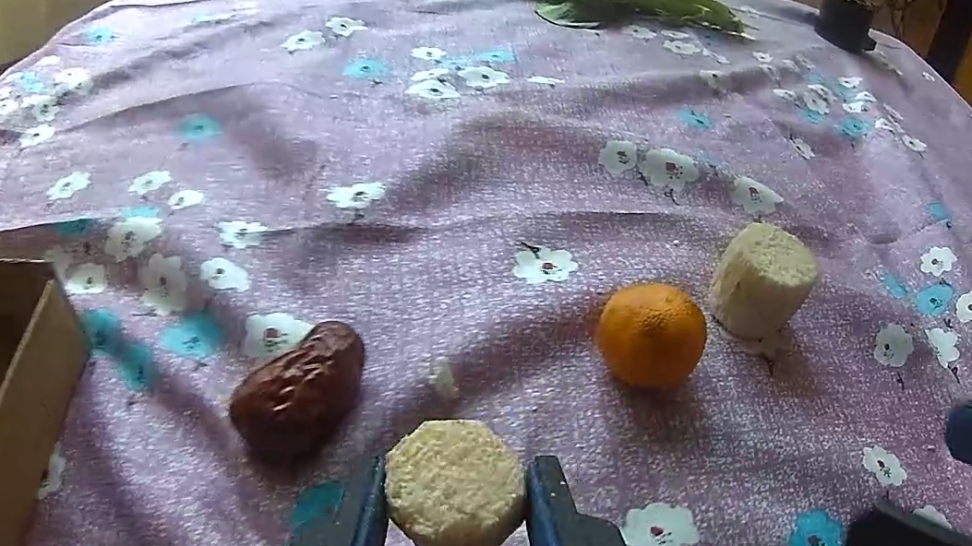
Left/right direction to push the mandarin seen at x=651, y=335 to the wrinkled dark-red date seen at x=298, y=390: left.
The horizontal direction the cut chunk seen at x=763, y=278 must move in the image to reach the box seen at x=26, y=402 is left.
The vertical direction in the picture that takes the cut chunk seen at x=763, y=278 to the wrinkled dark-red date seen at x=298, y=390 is down.
